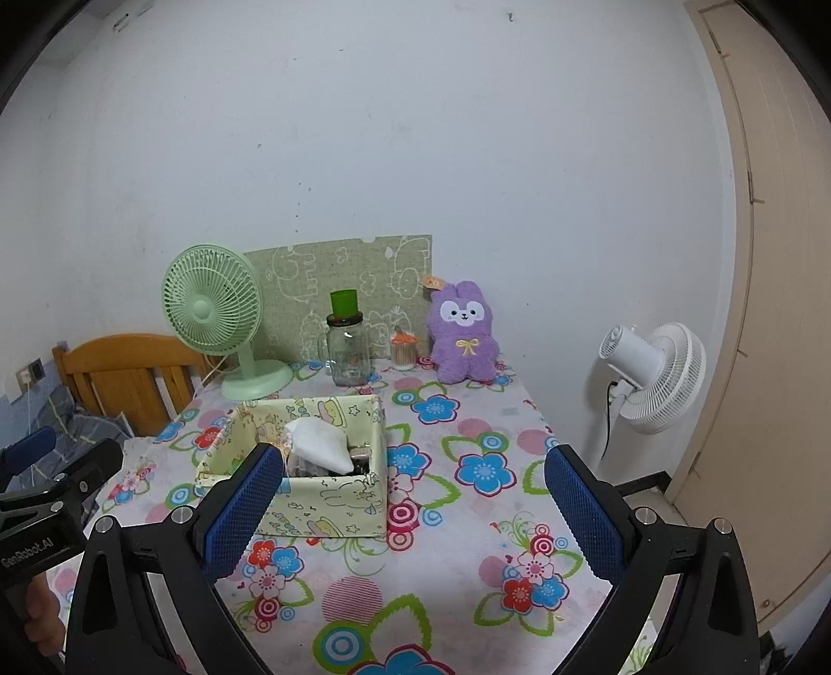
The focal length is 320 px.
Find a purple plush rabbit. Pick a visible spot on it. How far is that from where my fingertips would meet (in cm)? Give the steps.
Where the fingertips would meet: at (415, 443), depth ≈ 12.9 cm
Purple plush rabbit: at (460, 317), depth ≈ 63.3 cm
Forward = object depth − fingertip depth = 63.3 − 12.9 = 50.4 cm
Right of the fingertips ≈ 9.3 cm
Down from the fingertips ≈ -11.3 cm
Straight-line distance = √(forward² + right² + down²) = √(50.4² + 9.3² + (-11.3)²) = 52.5 cm
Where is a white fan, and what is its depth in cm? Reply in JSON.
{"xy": [662, 368], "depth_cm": 57.6}
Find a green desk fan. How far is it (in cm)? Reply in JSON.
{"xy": [212, 298], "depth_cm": 46.6}
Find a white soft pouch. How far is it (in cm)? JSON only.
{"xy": [316, 441], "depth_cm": 33.5}
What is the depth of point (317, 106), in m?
0.527
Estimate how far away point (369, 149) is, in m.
0.582
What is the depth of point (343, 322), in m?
0.587
